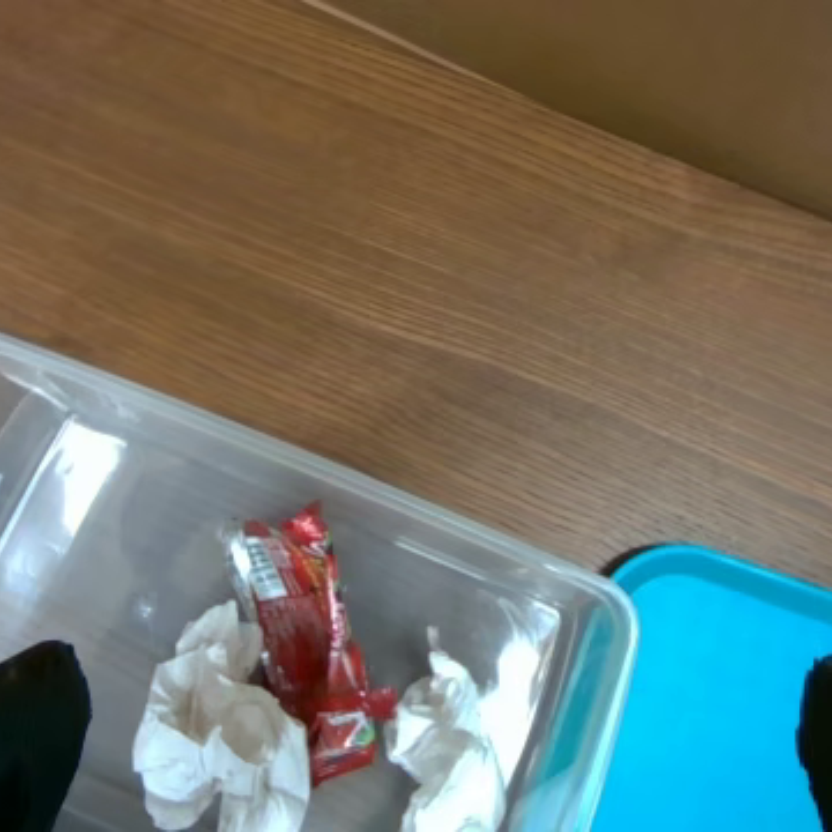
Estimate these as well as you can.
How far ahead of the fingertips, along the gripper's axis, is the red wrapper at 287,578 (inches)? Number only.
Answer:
8.6
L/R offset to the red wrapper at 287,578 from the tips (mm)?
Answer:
left: 76
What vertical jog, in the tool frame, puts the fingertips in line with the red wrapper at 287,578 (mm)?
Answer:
down: 155
